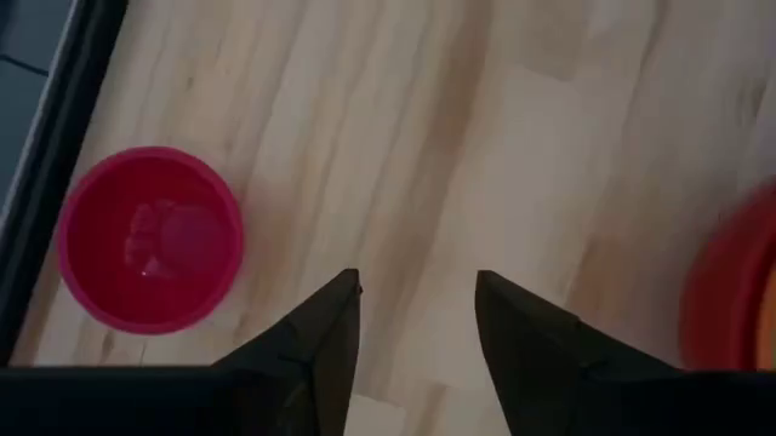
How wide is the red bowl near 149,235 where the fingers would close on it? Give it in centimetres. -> 11.6 cm.
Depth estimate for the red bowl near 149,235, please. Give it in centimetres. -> 27.7 cm.
